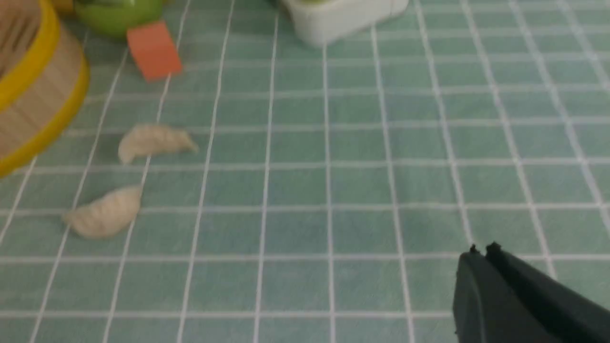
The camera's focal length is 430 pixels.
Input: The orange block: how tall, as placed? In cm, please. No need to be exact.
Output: around 4 cm
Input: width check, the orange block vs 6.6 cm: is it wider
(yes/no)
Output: no
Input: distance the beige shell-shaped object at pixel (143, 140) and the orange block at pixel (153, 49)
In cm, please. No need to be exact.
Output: around 9 cm
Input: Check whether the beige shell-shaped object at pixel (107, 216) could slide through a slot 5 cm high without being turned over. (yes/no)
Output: yes
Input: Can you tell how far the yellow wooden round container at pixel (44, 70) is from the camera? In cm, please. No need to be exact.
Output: around 34 cm
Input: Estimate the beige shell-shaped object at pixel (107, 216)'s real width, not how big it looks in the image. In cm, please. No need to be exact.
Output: around 3 cm
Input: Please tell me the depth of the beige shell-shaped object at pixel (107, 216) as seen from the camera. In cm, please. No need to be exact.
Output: around 30 cm
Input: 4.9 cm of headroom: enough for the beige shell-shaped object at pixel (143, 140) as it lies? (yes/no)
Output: yes
